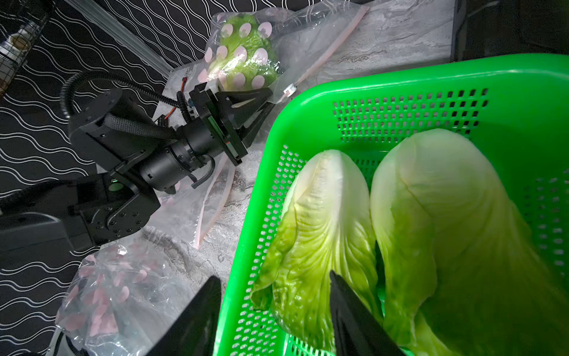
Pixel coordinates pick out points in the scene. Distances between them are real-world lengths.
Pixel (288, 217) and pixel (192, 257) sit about 27.2 cm from each other.
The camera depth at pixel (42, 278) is 54.1 cm.
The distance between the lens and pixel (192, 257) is 38.4 cm.
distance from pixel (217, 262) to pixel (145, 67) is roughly 70.0 cm
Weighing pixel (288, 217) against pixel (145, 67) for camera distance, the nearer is pixel (288, 217).
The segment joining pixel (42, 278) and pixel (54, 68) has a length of 52.8 cm.
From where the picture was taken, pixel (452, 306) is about 11.6 cm away.
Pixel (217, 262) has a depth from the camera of 35.1 cm.
